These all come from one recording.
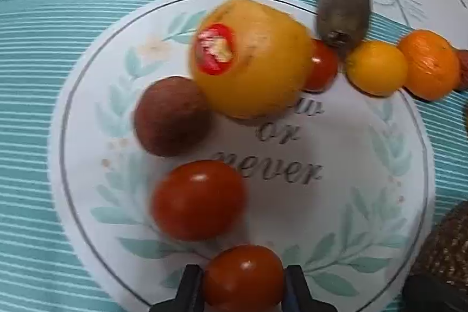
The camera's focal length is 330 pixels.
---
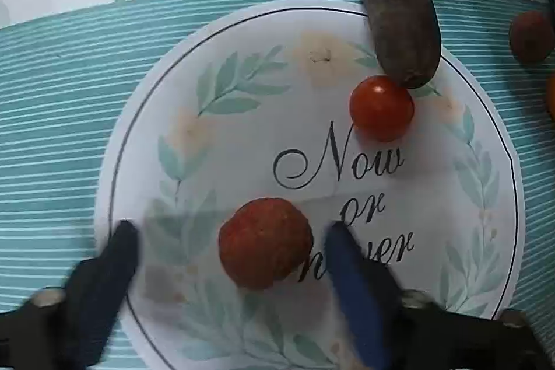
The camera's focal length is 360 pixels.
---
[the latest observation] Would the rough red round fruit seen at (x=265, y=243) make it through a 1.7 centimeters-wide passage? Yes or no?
no
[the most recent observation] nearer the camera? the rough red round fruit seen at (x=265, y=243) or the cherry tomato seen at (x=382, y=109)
the rough red round fruit
